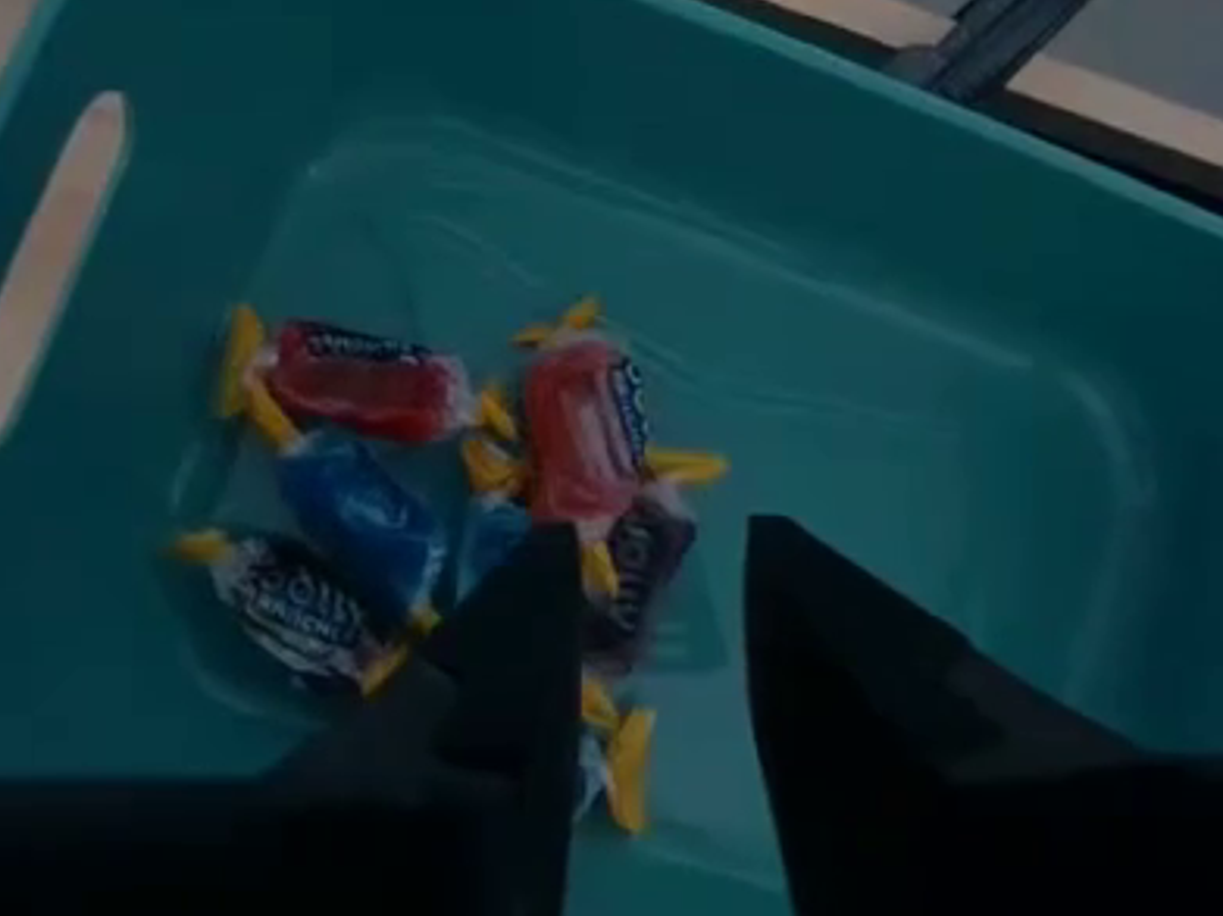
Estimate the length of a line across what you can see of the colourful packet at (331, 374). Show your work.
Physical size ~ 4.7 cm
Endpoints: (226, 358), (501, 401)
Apparent size = sqrt((501 - 226)**2 + (401 - 358)**2) = 278 px
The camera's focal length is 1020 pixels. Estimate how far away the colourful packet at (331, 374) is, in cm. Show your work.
Depth = focal length * physical size / apparent size = 1020 * 4.7 / 278 = 17.2 cm
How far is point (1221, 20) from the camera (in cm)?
113.7
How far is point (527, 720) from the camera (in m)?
0.07
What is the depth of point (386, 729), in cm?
6.3
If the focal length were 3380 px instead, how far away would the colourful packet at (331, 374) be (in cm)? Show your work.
Depth = focal length * physical size / apparent size = 3380 * 4.7 / 278 = 57.1 cm
